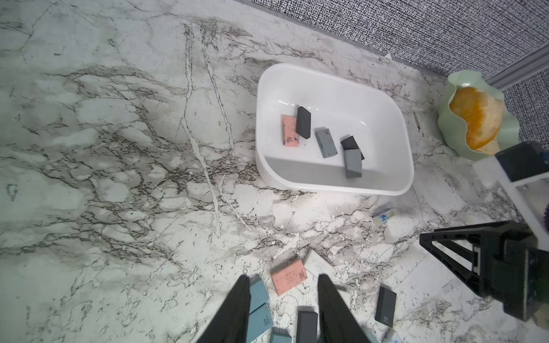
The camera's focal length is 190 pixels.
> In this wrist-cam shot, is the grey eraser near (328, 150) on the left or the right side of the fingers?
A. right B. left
A
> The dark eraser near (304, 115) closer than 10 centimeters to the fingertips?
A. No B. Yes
A
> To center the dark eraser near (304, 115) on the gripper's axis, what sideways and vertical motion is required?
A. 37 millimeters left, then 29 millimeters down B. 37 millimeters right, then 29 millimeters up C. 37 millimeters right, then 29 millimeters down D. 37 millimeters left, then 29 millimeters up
B
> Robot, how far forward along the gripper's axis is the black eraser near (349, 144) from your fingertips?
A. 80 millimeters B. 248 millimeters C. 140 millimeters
B
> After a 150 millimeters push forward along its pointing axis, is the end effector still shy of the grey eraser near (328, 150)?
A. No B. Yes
B
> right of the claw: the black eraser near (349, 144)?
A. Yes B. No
A
